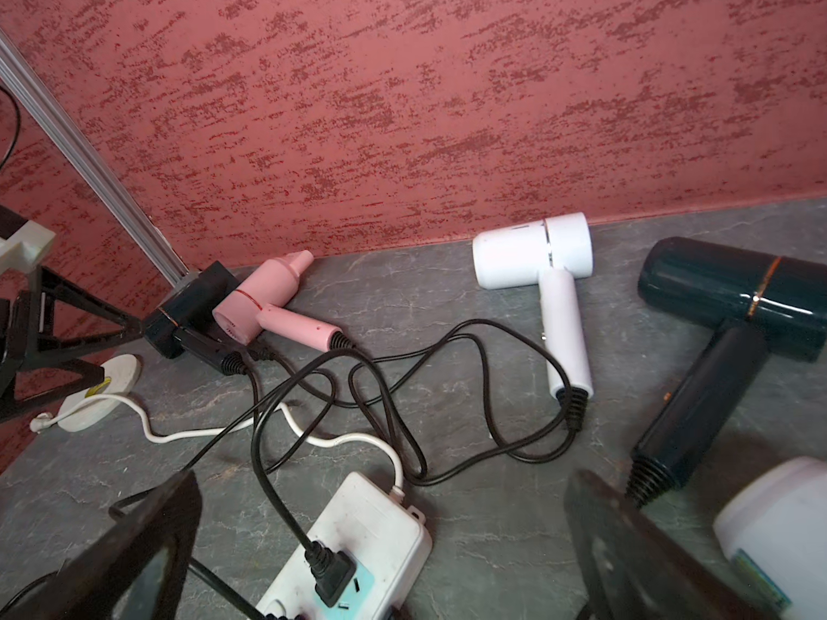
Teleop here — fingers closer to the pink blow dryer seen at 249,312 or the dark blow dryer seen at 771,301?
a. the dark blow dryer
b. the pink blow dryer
a.
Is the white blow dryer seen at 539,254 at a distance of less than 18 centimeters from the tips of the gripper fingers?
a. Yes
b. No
b.
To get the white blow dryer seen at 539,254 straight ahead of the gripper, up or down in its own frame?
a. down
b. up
a.
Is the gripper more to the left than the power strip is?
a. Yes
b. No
b.
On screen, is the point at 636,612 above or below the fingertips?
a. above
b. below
b.
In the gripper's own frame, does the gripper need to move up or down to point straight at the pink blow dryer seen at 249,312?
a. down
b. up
a.
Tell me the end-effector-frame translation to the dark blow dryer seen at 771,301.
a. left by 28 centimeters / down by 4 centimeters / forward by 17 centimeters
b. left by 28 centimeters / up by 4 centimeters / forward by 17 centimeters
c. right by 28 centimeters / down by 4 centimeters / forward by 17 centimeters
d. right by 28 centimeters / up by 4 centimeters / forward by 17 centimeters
c.
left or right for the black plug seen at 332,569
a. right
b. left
b.
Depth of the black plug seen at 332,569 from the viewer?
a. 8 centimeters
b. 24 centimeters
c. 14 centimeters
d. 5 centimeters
b.
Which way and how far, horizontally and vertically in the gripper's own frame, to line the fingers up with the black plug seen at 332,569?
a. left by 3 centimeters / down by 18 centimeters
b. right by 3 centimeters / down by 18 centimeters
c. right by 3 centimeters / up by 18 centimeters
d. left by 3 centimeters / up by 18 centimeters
a.
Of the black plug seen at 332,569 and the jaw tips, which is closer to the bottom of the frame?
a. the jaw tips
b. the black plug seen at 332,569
b.
